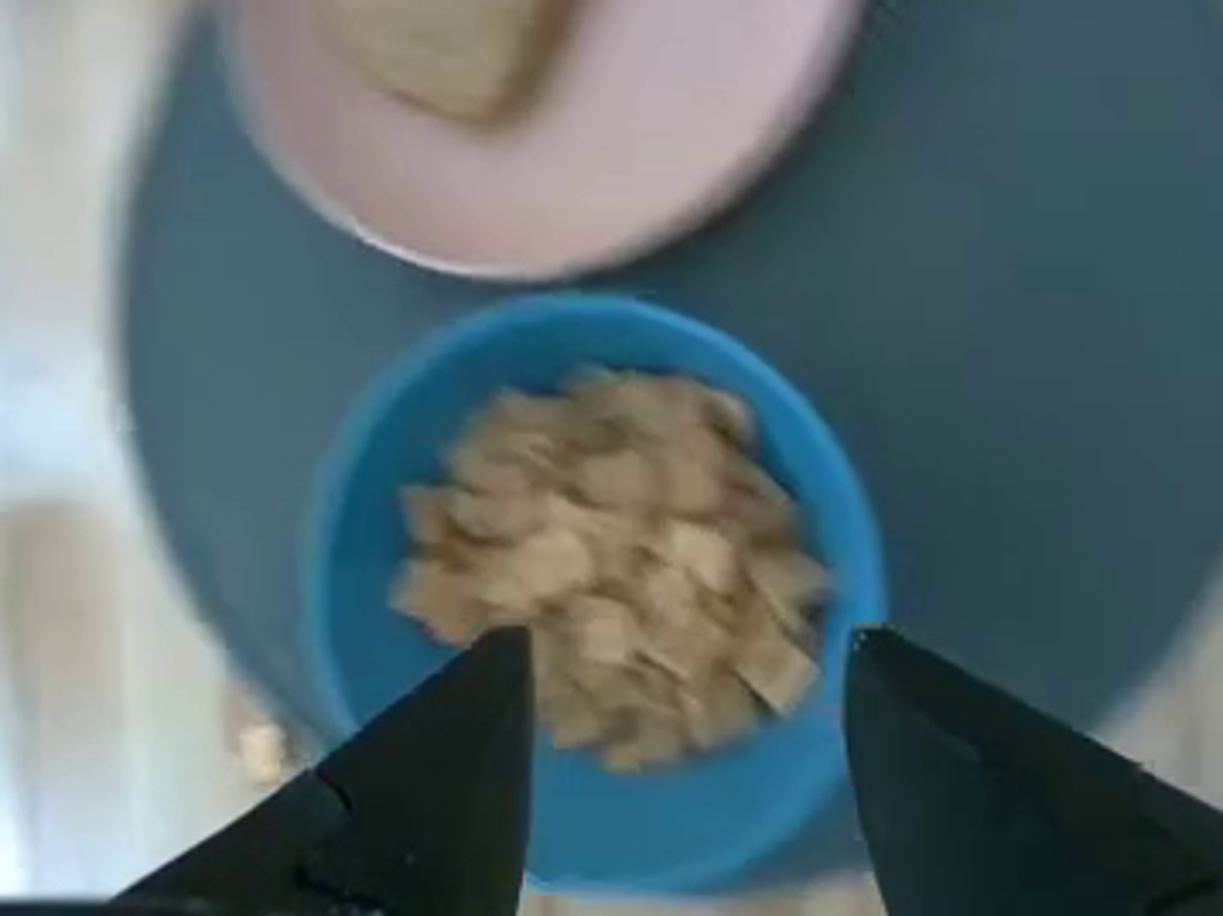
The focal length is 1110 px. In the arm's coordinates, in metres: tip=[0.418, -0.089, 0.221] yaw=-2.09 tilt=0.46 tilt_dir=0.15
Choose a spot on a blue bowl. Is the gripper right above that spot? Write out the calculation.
Blue bowl: at (589, 582)
Where the gripper would land: (843, 561)
Error right in the picture ≈ -0.070 m
Error up in the picture ≈ -0.007 m
Picture right, in the arm's axes = (cos(yaw), sin(yaw)) = (cos(-2.09), sin(-2.09)) = (-0.496, -0.868)
Picture up, in the arm's axes = (-sin(yaw), cos(yaw)) = (0.868, -0.496)
Move = error right × picture right + error up × picture up = -0.070 × (-0.496, -0.868) + (-0.007) × (0.868, -0.496) = (0.029, 0.064) m
New position = tip + move = (0.418, -0.089) + (0.029, 0.064) = (0.447, -0.025) m
Length of the move = √(0.029² + 0.064²) = 0.070 m
Lined up (within 0.02 m)? 0.070 ≥ 0.02, so no
